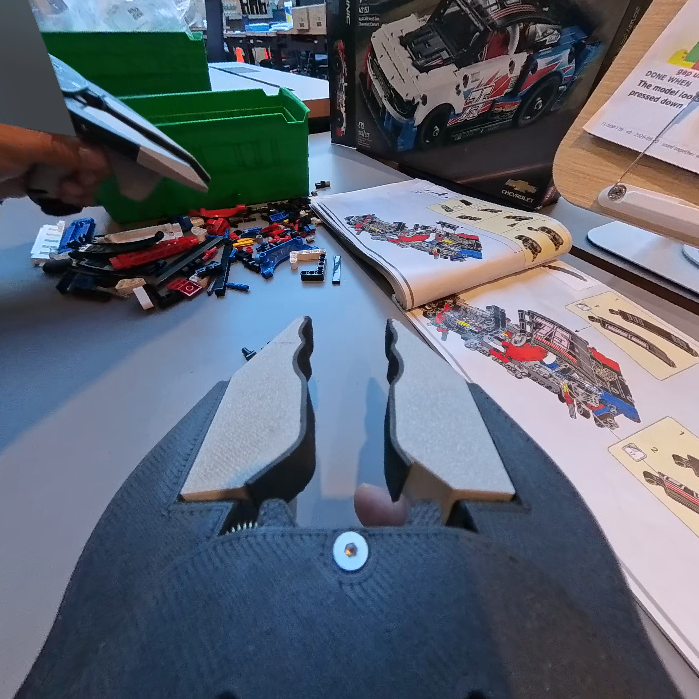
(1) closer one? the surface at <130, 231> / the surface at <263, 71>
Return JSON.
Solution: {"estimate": "surface at <130, 231>"}
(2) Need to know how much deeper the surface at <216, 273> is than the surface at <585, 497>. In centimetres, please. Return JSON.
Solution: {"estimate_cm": 14.0}
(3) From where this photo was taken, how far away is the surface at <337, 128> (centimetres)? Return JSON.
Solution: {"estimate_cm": 59.6}
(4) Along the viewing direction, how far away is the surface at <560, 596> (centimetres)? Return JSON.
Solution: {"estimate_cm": 4.5}
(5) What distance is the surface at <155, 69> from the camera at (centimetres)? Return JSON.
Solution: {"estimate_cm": 52.1}
